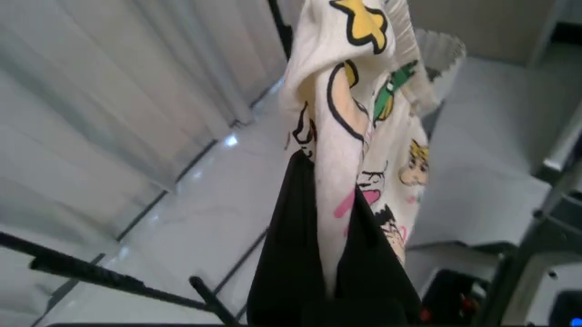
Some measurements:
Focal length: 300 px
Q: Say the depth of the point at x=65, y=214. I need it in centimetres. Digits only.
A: 122.0
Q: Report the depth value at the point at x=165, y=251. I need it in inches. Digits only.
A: 53.3
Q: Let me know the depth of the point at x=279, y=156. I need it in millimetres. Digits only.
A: 1471
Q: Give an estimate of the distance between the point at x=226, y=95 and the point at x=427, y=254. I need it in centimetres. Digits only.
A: 114.0
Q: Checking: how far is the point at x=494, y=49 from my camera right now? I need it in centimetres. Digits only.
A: 138.8
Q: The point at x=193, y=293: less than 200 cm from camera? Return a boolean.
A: True
